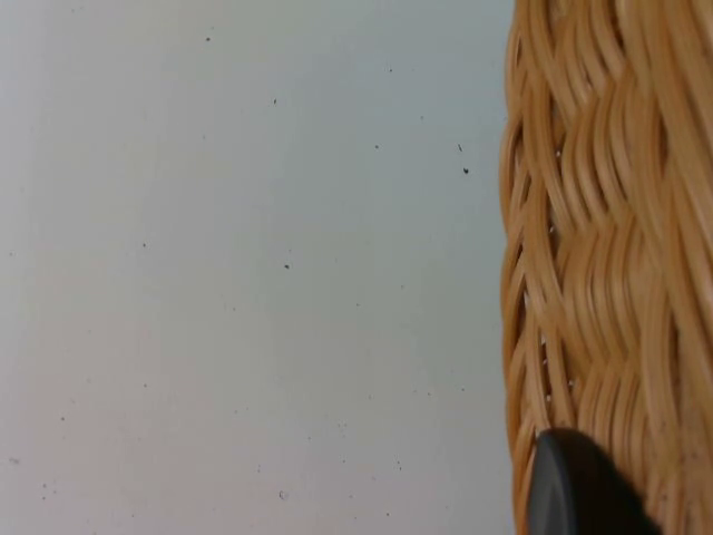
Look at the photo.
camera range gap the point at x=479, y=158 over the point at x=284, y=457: 60 mm
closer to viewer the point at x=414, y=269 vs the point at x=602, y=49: the point at x=602, y=49
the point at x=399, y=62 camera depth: 306 mm
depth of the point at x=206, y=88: 268 mm
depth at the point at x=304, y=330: 265 mm
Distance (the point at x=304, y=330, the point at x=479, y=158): 117 mm
